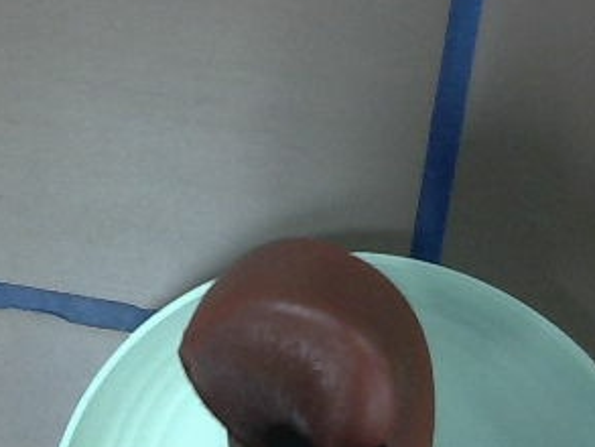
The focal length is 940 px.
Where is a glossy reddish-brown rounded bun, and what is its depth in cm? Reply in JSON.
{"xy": [303, 340], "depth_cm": 16.0}
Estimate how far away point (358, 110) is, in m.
0.314
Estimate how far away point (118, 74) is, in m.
0.326
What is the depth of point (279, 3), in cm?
31.5
